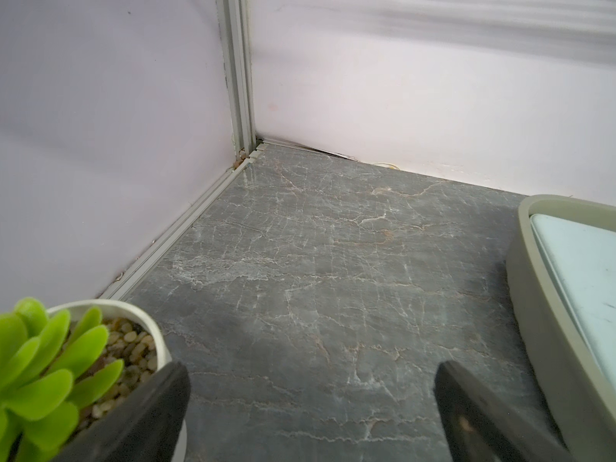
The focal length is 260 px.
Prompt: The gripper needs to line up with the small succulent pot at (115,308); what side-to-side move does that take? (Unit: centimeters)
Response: Something like 9.6 cm left.

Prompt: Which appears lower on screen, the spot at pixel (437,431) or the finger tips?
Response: In the photo, the spot at pixel (437,431) appears lower than the finger tips.

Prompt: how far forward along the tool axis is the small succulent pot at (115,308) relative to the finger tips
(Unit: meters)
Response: Roughly 0.037 m ahead of the tips.

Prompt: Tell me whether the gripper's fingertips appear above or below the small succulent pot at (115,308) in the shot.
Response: In the shot, the gripper's fingertips are below the small succulent pot at (115,308).

